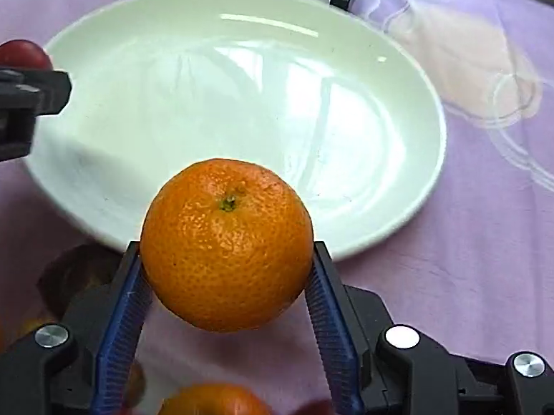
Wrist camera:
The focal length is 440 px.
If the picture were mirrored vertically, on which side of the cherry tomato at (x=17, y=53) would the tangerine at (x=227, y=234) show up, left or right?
right
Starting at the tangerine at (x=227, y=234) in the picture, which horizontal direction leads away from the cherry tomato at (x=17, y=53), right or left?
right
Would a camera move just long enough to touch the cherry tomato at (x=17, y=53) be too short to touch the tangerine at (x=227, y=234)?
no
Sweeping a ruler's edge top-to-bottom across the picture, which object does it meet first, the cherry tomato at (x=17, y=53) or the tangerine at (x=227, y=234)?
the cherry tomato
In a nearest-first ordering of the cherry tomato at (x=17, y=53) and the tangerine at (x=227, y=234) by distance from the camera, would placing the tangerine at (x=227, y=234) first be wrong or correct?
correct
